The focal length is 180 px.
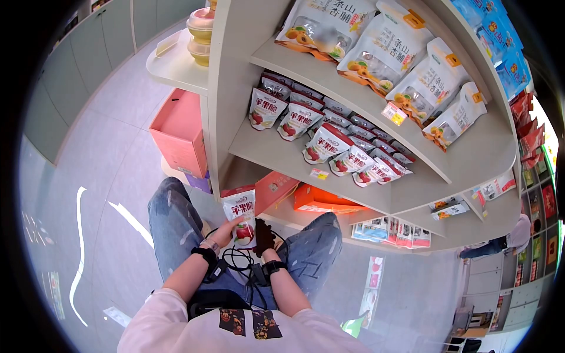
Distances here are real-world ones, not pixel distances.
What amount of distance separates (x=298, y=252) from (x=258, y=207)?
0.258m

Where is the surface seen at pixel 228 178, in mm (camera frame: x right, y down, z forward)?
(-345, -13, 879)

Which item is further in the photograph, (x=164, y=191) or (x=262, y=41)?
(x=164, y=191)

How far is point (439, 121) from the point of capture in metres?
0.450

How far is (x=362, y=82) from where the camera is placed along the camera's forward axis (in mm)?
425

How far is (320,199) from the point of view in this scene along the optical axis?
2.640 ft

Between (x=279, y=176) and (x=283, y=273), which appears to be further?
(x=279, y=176)

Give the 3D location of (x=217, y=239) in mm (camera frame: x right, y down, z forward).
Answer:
(-212, 158, 438)

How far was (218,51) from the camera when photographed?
0.579ft

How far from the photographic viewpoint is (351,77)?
1.370 ft

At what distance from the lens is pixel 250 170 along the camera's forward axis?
0.866 metres

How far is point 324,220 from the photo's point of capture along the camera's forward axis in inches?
24.67

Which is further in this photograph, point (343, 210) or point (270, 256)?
point (343, 210)

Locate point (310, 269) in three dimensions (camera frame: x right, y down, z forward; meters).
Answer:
(0.043, 0.261, 0.484)

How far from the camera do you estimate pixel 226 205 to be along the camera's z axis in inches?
19.13

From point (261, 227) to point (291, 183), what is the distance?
11.69 inches

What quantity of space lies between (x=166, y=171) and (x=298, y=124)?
698mm

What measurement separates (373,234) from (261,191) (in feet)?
2.421

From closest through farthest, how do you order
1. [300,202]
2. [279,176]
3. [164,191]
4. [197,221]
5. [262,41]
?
[262,41]
[164,191]
[197,221]
[279,176]
[300,202]

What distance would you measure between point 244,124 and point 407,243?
1.332 meters

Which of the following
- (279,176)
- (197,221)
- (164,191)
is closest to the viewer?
(164,191)

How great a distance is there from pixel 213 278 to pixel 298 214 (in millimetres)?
660

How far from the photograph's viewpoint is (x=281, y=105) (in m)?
0.552
